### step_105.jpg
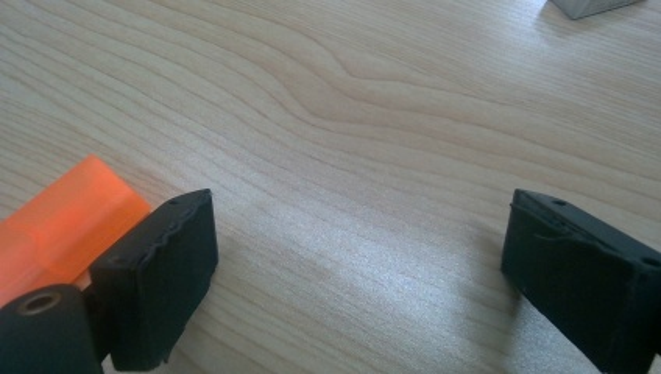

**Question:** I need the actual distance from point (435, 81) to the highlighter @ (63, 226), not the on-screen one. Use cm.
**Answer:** 13.2 cm

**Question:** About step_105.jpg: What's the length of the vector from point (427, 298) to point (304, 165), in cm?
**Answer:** 5.7 cm

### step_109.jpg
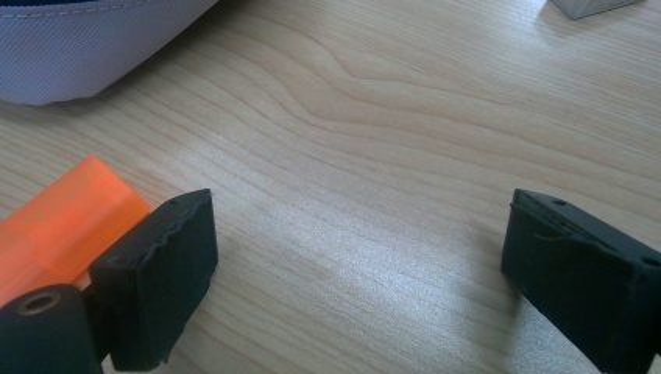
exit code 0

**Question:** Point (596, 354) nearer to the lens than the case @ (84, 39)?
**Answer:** Yes

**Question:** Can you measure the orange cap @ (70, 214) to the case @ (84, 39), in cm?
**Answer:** 5.7 cm

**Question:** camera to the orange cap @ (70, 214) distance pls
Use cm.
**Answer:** 9.0 cm

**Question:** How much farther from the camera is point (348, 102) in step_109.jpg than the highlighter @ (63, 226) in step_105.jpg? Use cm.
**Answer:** 4.1 cm

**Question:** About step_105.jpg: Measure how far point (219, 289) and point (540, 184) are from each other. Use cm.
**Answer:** 10.7 cm

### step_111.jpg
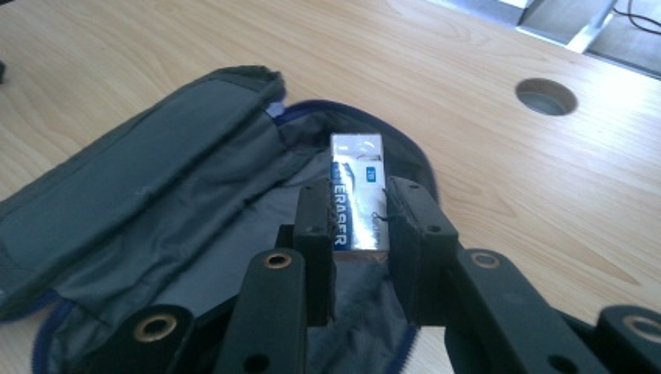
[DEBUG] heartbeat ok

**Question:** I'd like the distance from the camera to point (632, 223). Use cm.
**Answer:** 21.5 cm

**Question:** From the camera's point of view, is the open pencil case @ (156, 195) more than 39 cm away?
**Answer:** No

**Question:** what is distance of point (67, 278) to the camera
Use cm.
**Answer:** 16.8 cm

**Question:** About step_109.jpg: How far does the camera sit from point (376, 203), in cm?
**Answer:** 10.9 cm

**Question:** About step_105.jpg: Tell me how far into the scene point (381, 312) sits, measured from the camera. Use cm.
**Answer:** 9.3 cm

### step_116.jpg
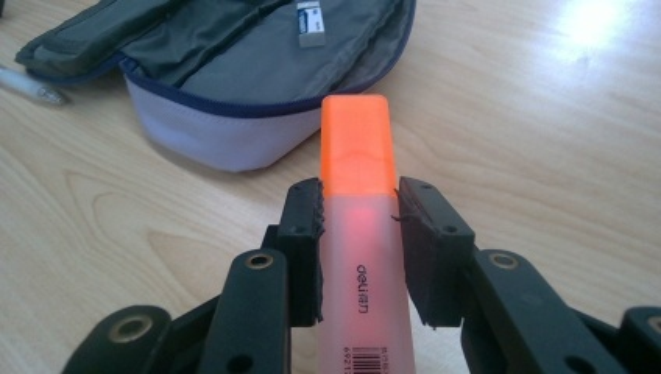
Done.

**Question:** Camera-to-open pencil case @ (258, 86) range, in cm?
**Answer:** 21.4 cm

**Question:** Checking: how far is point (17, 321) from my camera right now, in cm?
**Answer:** 14.8 cm

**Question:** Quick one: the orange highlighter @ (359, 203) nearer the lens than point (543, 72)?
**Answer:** Yes

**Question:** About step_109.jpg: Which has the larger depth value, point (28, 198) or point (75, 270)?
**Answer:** Point (28, 198)

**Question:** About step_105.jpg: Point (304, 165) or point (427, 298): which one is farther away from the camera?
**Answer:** Point (304, 165)

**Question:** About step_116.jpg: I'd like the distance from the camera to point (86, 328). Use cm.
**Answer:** 14.5 cm

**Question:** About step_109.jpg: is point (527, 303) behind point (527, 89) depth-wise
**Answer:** No

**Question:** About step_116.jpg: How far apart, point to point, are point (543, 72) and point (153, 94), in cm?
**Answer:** 24.6 cm

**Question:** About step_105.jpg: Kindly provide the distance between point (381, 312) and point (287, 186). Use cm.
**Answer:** 4.9 cm

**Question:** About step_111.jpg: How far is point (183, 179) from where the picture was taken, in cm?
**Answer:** 20.2 cm

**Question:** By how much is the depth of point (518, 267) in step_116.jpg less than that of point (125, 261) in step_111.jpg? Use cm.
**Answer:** 11.6 cm

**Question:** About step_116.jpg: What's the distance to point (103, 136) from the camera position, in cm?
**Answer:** 20.8 cm

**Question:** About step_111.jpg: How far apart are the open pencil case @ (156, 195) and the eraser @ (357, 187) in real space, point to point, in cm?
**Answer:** 13.7 cm

